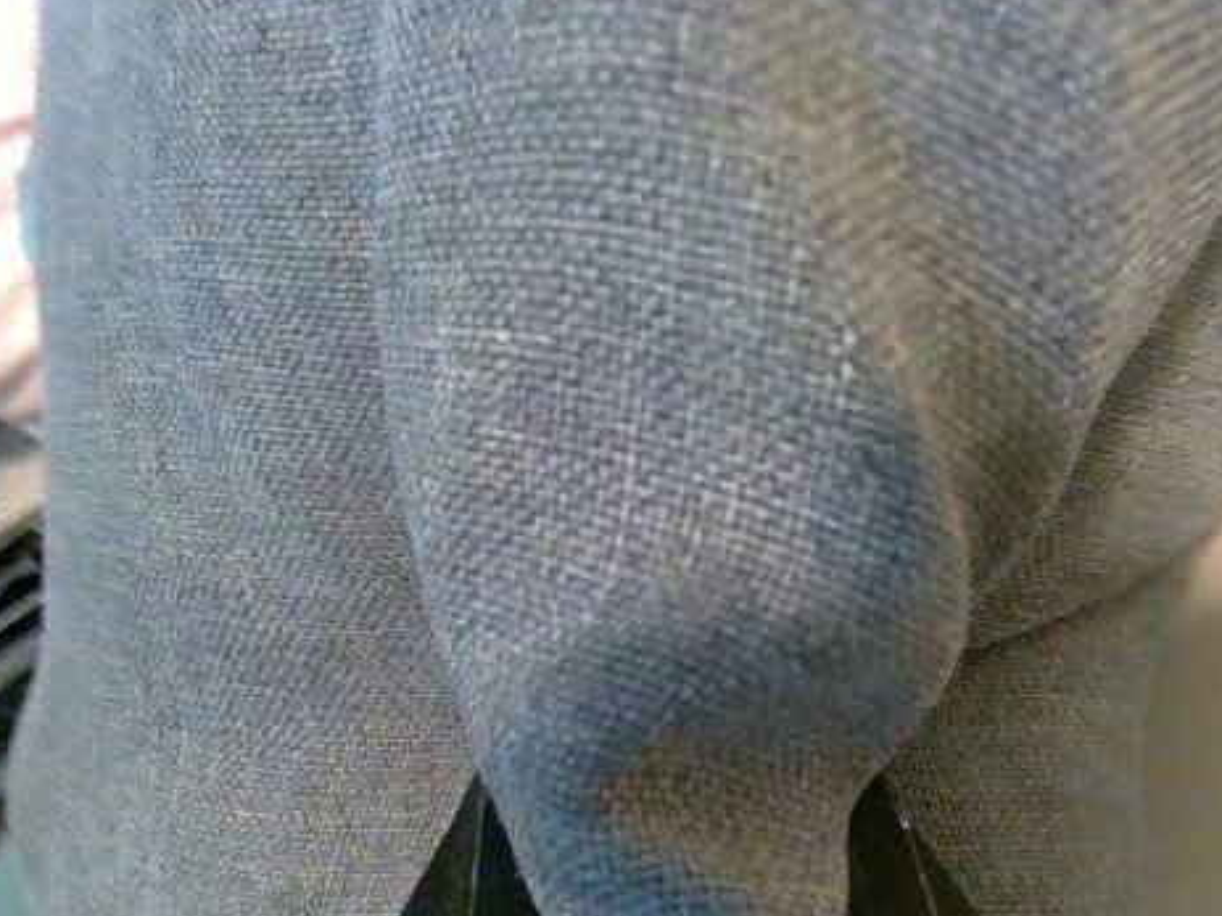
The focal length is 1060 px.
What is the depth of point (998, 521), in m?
0.071
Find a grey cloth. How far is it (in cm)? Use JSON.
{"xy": [671, 407], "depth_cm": 5.9}
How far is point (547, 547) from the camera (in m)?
0.062
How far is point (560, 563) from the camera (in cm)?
6.1
